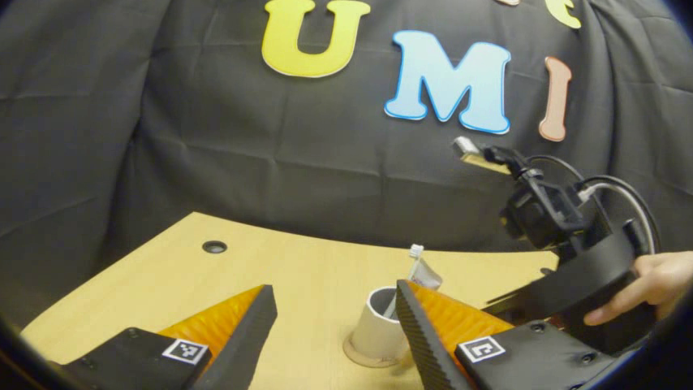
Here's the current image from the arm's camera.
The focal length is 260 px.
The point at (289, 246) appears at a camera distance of 63.8 cm.
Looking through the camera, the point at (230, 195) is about 76.6 cm away.
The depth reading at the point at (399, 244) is 79.4 cm.
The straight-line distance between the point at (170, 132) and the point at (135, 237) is 56.4 cm.
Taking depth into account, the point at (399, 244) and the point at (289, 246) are 34.8 cm apart.
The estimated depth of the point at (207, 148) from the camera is 72.8 cm.
